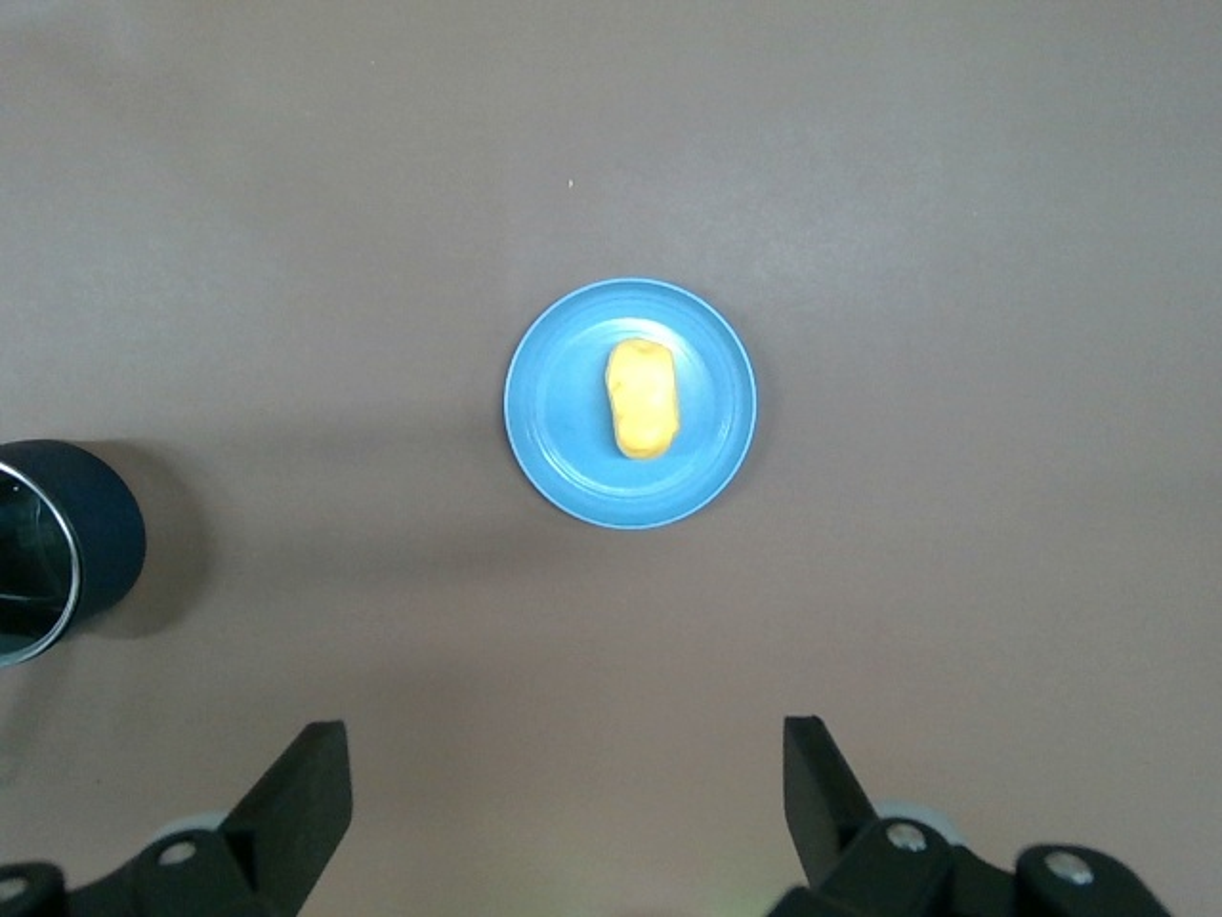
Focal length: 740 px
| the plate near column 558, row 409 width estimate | 197 millimetres |
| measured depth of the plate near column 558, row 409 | 595 millimetres |
